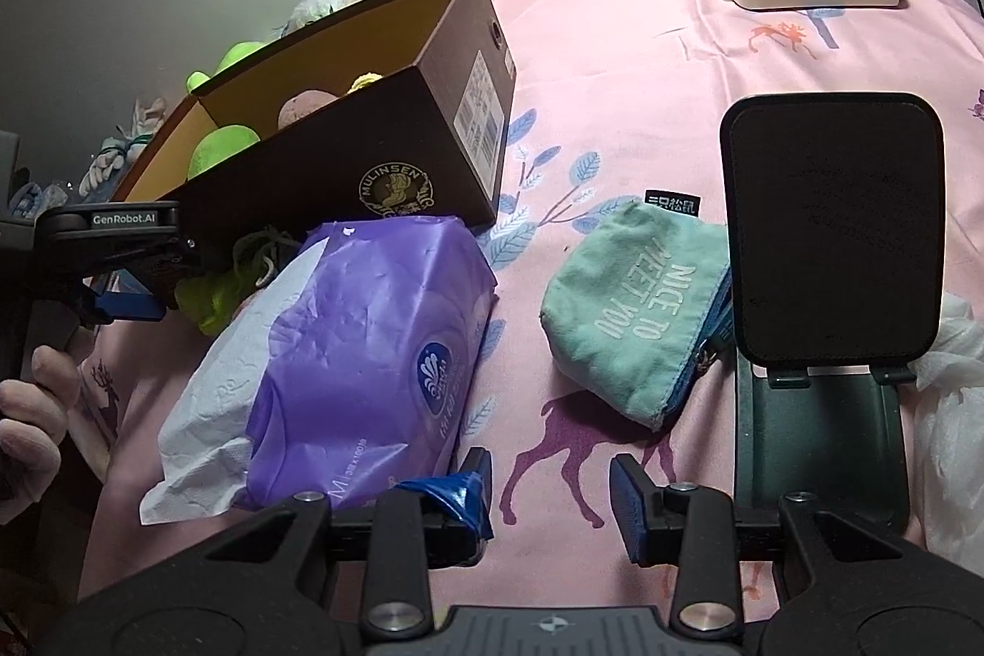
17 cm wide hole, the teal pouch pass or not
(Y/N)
Y

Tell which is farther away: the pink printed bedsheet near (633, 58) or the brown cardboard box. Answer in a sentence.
The pink printed bedsheet is more distant.

